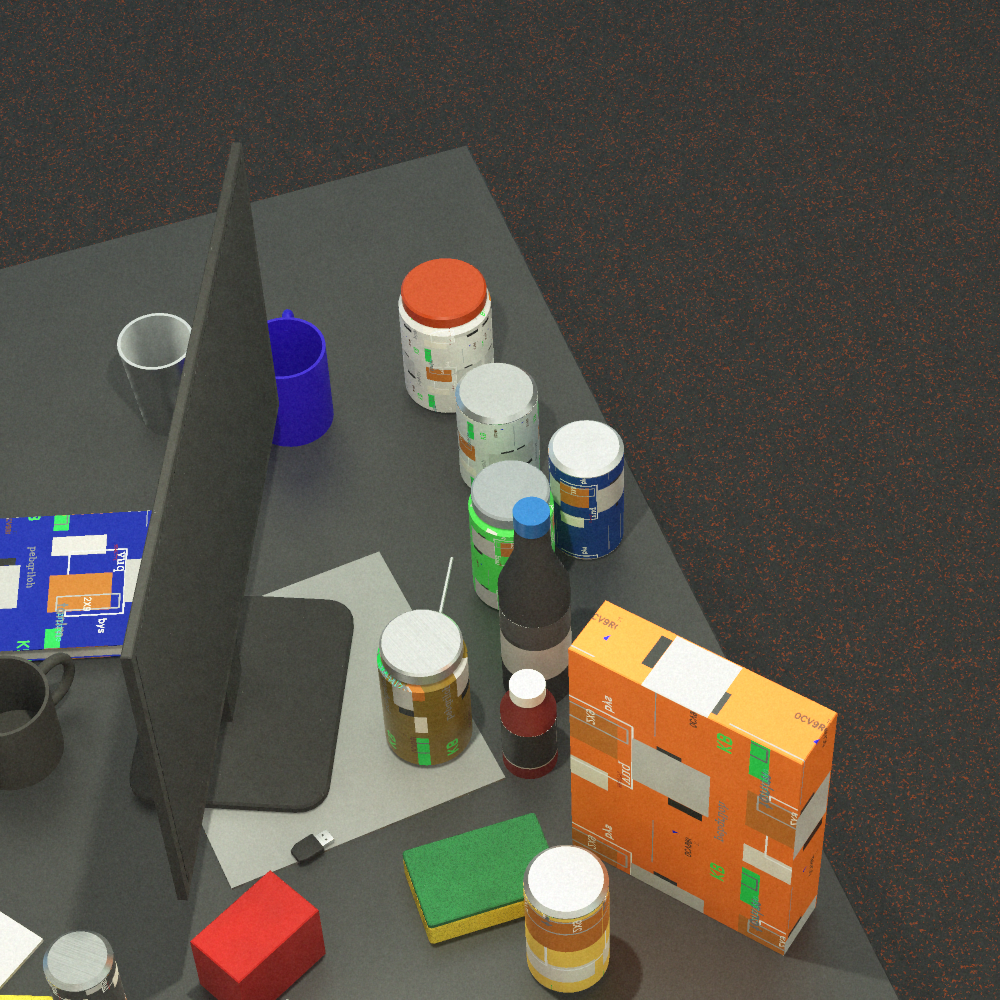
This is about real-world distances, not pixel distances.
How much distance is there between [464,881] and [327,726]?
8.10 inches

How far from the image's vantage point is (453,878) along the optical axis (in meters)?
2.169

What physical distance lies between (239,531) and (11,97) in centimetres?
218.5

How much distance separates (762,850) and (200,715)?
0.447m

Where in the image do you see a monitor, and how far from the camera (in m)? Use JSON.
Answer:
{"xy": [205, 579], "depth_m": 2.091}

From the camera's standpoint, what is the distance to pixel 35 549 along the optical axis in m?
2.416

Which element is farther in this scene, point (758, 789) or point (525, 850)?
point (525, 850)

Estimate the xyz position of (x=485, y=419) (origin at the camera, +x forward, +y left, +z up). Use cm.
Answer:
(237.9, 1.3, 7.1)

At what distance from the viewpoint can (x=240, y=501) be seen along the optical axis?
87.79 inches

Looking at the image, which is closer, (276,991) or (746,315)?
(276,991)

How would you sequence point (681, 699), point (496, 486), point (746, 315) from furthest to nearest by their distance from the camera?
point (746, 315), point (496, 486), point (681, 699)

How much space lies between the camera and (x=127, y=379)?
8.432ft

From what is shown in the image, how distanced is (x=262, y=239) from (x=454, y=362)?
1.050 feet

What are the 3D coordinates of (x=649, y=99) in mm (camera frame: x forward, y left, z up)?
(4188, -233, 624)

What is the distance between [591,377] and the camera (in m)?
3.821

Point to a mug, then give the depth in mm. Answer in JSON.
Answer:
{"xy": [300, 381], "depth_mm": 2445}

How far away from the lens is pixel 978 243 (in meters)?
3.966

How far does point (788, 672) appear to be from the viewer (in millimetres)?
3483

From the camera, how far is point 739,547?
361.7 cm
